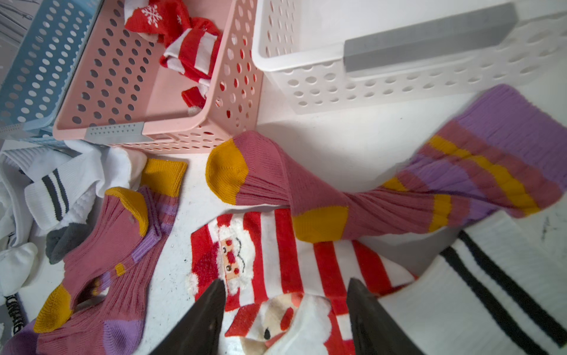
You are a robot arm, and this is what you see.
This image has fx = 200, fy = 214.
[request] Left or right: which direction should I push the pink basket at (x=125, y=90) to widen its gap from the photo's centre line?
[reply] left
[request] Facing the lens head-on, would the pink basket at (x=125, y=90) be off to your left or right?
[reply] right
